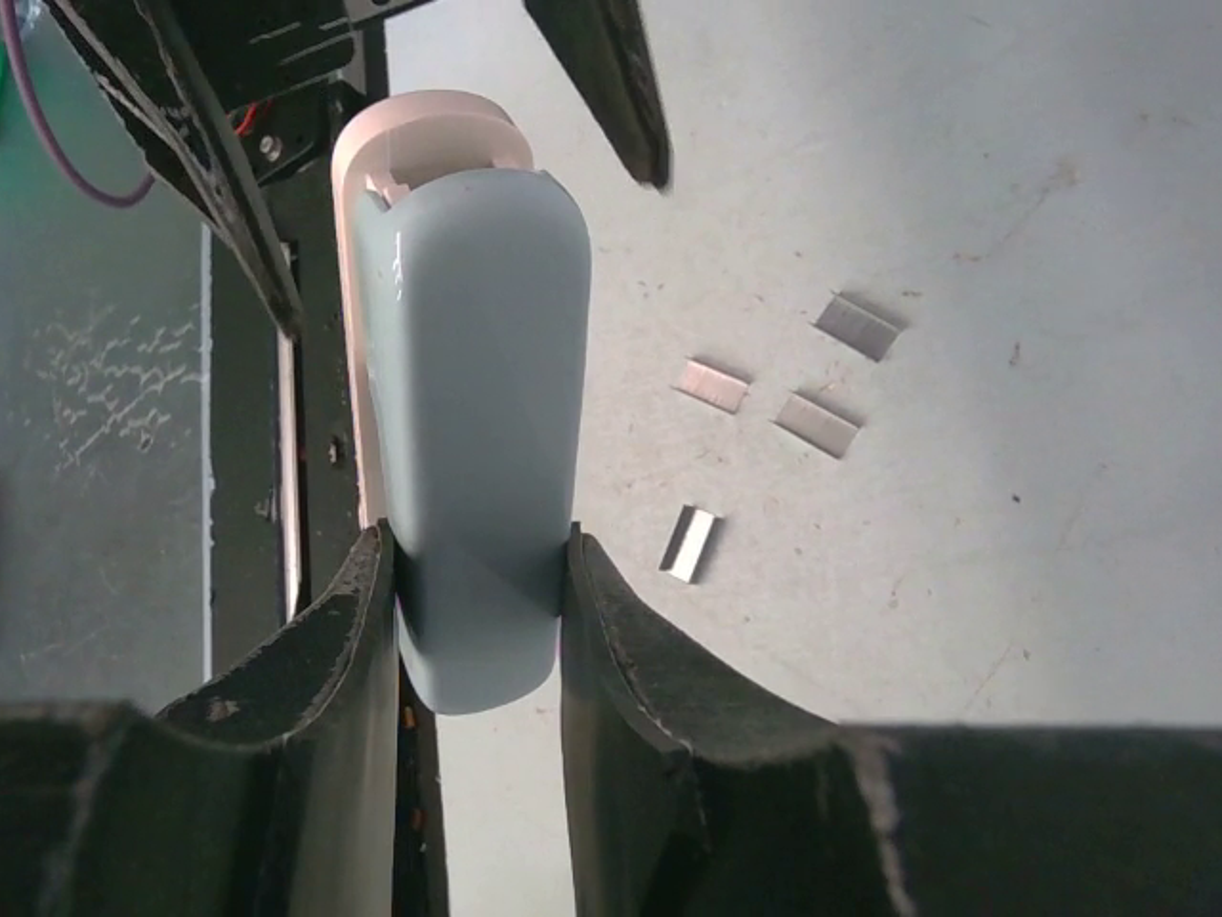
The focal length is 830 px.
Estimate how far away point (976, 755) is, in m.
0.033
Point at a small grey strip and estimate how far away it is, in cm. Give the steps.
Pixel: (850, 323)
Edge pixels: (824, 308), (890, 346)
Apparent span = sqrt((890 - 824)^2 + (346 - 308)^2) = 76 px
Real span: about 2.5 cm
Distance = focal length * real span / apparent span = 830 * 2.5 / 76 = 27.3 cm
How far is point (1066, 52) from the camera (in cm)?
25.3
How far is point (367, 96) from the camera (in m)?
0.463
